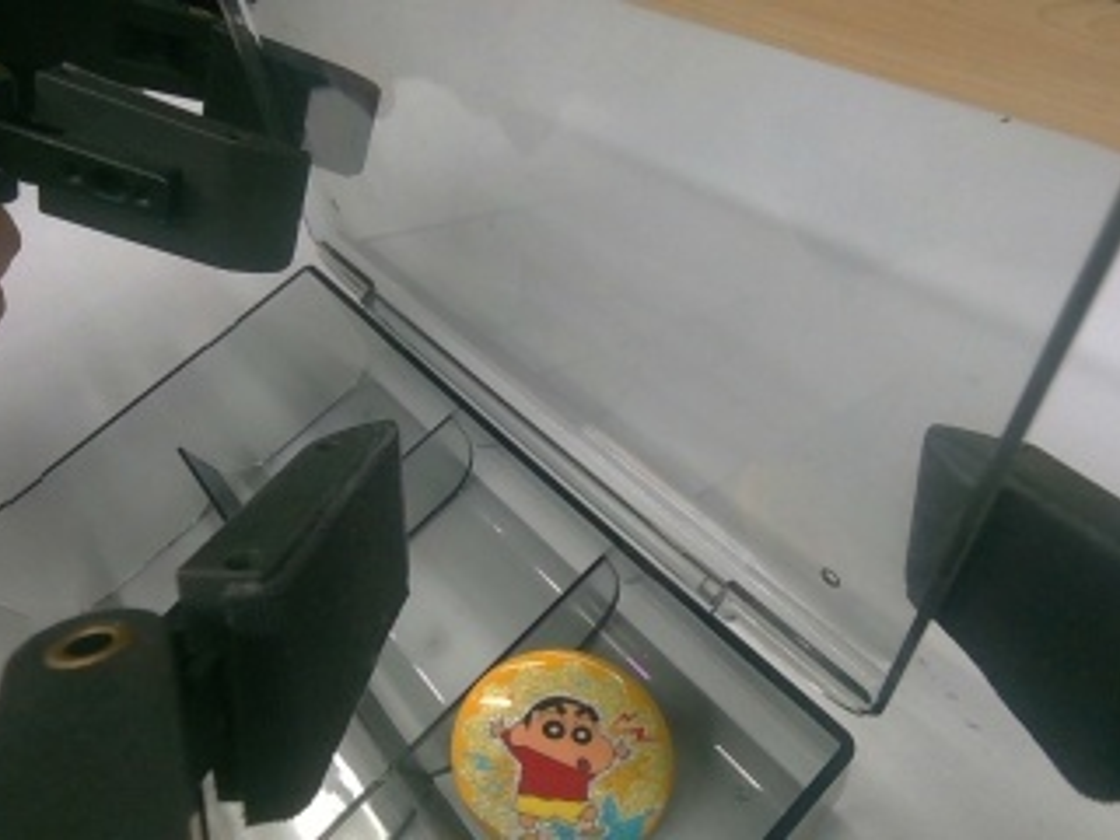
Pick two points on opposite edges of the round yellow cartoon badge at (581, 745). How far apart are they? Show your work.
Actual span ~ 4.2 cm
Opposite edges: (453, 745), (670, 745)
Apparent span = 670 - 453 = 217 px
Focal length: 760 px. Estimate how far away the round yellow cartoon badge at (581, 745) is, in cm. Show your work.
Depth = focal length * actual span / apparent span = 760 * 4.2 / 217 = 14.7 cm
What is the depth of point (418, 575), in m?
0.201
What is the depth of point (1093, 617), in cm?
6.7
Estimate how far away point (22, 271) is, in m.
0.341
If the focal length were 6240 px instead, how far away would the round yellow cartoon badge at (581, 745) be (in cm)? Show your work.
Depth = focal length * actual span / apparent span = 6240 * 4.2 / 217 = 120.8 cm
